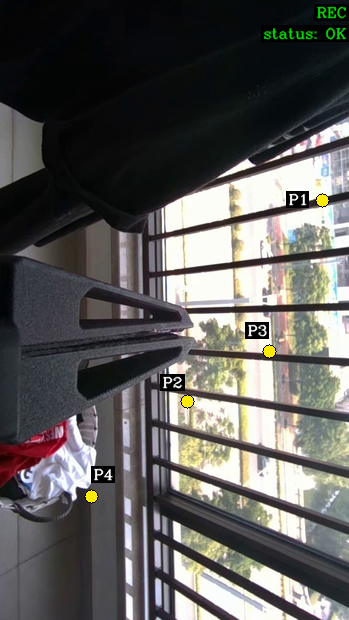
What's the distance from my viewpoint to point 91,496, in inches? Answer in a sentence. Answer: Point 91,496 is at a depth of 49.5 inches.
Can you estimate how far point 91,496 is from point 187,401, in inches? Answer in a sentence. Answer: distance from point 187,401 to point 91,496 is roughly 20.9 inches
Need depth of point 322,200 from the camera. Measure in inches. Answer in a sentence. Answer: In camera coordinates, point 322,200 has a depth of 32.3 inches.
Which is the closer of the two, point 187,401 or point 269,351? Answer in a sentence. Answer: From the camera's viewpoint, the closer of point 187,401 and point 269,351 is point 269,351.
